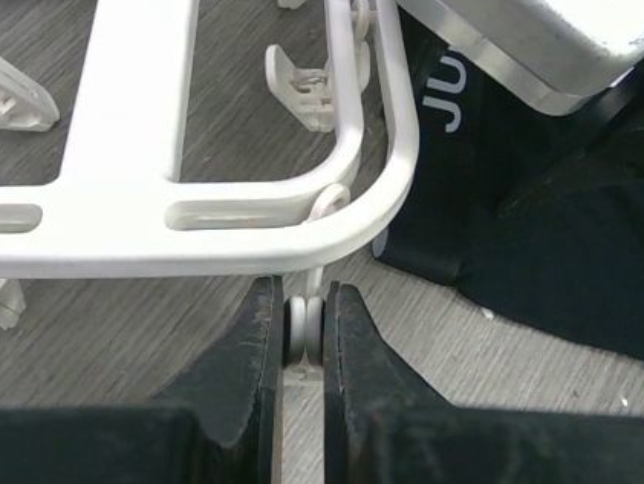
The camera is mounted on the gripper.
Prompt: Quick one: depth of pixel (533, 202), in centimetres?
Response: About 23.5 centimetres.

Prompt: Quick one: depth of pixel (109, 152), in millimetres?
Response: 138 millimetres, roughly.

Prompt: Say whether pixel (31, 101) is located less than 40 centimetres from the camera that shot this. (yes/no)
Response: Yes

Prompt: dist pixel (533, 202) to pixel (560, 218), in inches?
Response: Estimated: 1.4 inches.

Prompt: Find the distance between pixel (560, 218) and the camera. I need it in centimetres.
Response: 26.4 centimetres, roughly.

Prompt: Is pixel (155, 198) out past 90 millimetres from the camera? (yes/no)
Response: Yes

